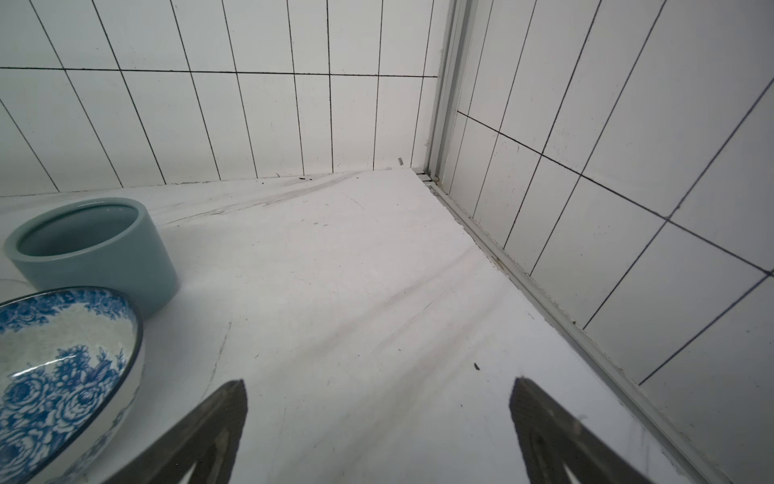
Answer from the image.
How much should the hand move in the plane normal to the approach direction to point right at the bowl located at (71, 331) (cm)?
21.5 left / 4.8 down
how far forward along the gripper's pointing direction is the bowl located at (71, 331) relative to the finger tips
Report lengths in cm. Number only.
7.8
